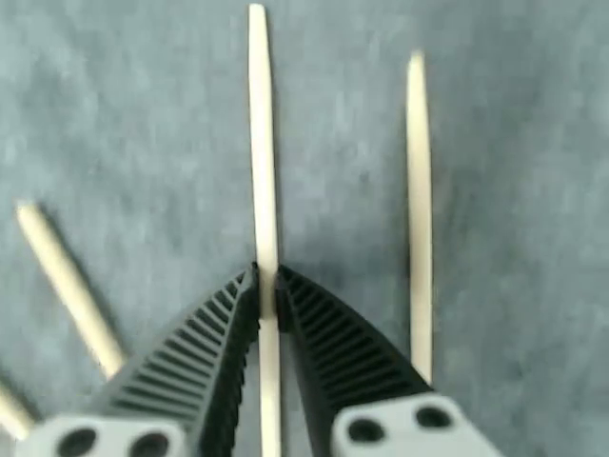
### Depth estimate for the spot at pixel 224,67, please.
Estimated at 116 mm.

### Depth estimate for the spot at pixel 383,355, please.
Estimated at 91 mm.

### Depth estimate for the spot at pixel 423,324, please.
Estimated at 129 mm.

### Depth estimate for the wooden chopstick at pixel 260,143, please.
Estimated at 119 mm.

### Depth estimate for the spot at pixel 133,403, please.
Estimated at 81 mm.

